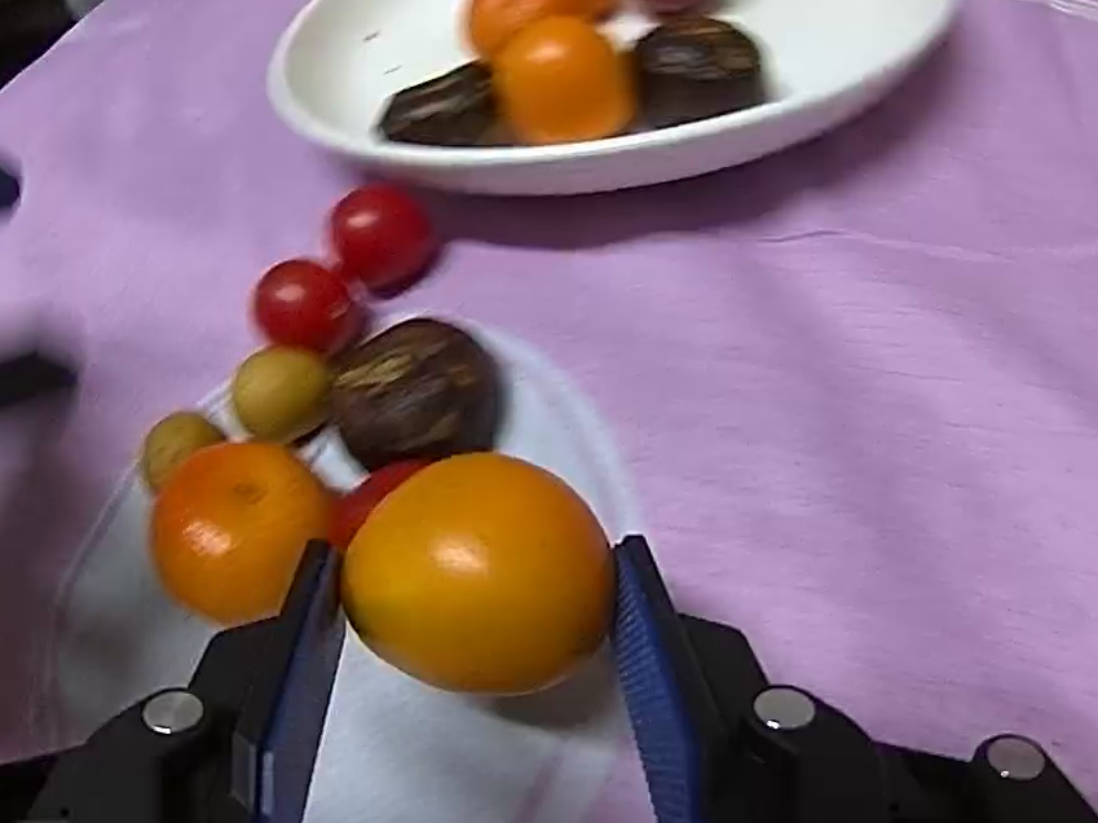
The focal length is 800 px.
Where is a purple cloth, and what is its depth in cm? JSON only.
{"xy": [1074, 356], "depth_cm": 14.6}
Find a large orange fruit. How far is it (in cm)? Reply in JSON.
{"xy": [479, 570], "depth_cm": 10.3}
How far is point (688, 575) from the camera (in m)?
0.150
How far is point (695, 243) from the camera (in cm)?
20.5
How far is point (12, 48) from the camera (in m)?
1.547
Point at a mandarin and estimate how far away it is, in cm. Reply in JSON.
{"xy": [233, 531], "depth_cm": 15.3}
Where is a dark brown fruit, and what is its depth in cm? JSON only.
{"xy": [411, 391], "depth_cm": 17.6}
